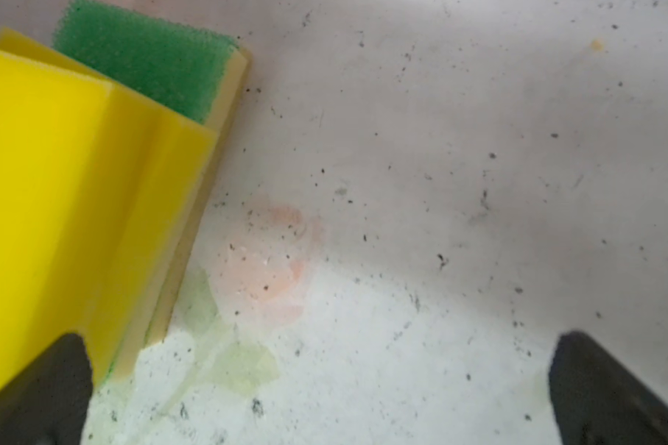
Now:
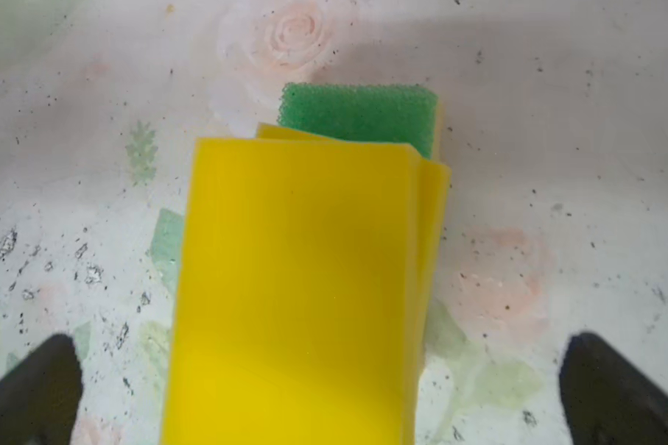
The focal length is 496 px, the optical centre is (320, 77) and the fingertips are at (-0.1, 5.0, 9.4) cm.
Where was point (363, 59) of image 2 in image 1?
[193, 0]
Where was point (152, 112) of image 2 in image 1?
out of view
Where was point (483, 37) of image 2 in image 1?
out of view
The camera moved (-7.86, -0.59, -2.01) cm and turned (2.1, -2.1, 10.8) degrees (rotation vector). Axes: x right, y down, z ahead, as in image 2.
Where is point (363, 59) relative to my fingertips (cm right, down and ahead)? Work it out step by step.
Match in image 1: (193, 0)
Lens distortion: small
Corrected for the turn = (193, 0) rotated by (-2.1, 2.1, -10.8) degrees = (202, 42)
Parallax in x = 202 - 363 = -161 px
Pixels from centre = 202 - 320 = -118 px
Depth = (focal length × move right - pixels from centre × move ahead) / parallax = (496 × (-7.86) - (-118) × (-2.01)) / (-161) = (-3898.56 - 237.18) / (-161) = -4135.74 / (-161) = 25.7 cm
Right of the camera = (x - centre x) × depth / focal length = (363 - 320) × 25.7 / 496 = 2.2 cm
Down from the camera = (y - centre y) × depth / focal length = (59 - 77) × 25.7 / 496 = -0.9 cm
From the fingertips = (right, down, depth) - fingertips = (2.2, -0.9, 25.7) - (-0.1, 5.0, 9.4) = (2.3, -5.9, 16.3) cm
Would closing now pinch that exact spot? no
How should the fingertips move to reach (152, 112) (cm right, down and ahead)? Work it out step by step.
Match in image 1: out of view, so can't triangulate
Depth by eye ≈ 29.3 cm
Right of the camera ≈ -10.0 cm
Down from the camera ≈ 1.9 cm
From the fingertips = (right, down, depth) - fingertips = (-10.0, 1.9, 29.3) - (-0.1, 5.0, 9.4) = (-9.9, -3.1, 19.9) cm
Would closing now pinch that exact spot? no
